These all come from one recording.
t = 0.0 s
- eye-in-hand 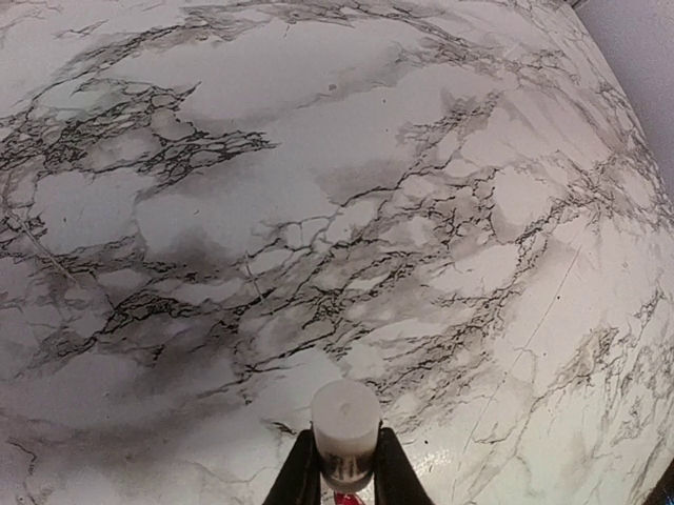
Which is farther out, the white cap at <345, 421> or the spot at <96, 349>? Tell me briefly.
the spot at <96, 349>
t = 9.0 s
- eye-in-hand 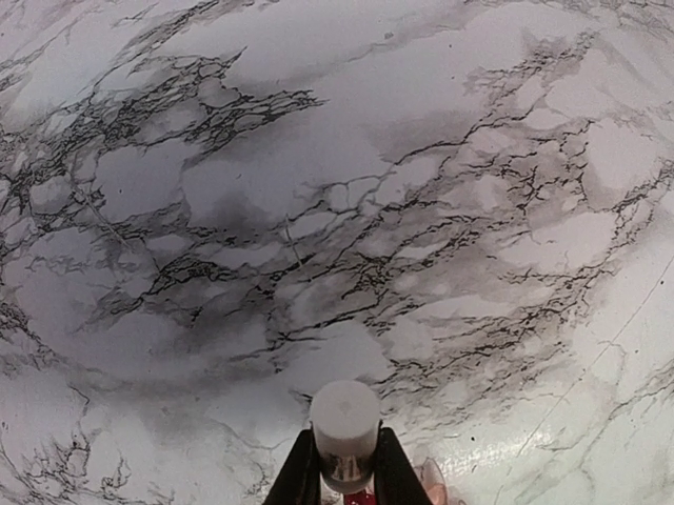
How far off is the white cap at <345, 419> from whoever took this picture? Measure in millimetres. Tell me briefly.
Somewhere near 69 mm.
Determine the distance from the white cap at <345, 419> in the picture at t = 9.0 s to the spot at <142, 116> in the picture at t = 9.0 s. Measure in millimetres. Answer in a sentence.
I'd say 179 mm.
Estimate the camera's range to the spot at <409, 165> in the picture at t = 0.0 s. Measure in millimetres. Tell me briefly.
Looks like 199 mm.
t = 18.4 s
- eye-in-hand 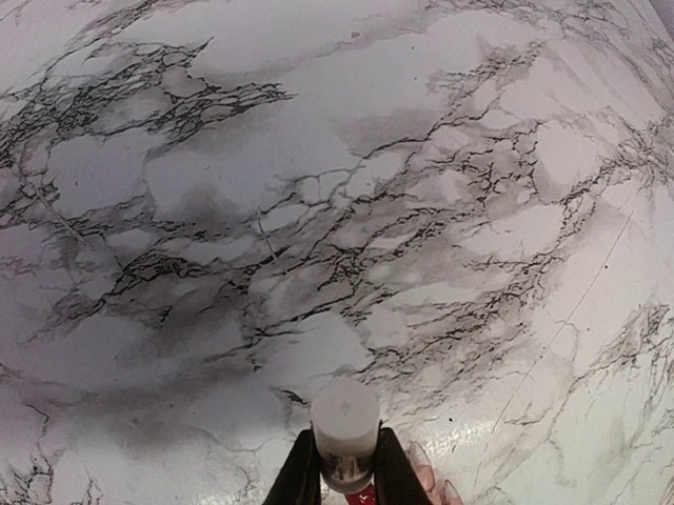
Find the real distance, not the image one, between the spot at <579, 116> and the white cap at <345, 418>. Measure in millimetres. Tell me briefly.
Around 248 mm, point to point.
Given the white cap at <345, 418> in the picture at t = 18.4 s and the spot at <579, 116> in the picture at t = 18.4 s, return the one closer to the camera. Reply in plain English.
Closer: the white cap at <345, 418> in the picture at t = 18.4 s
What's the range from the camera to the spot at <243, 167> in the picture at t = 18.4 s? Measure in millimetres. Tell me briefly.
About 147 mm from the camera.
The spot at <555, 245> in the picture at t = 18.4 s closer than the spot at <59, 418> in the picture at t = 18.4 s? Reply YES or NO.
NO
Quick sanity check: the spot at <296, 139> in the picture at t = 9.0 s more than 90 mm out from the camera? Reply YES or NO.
YES
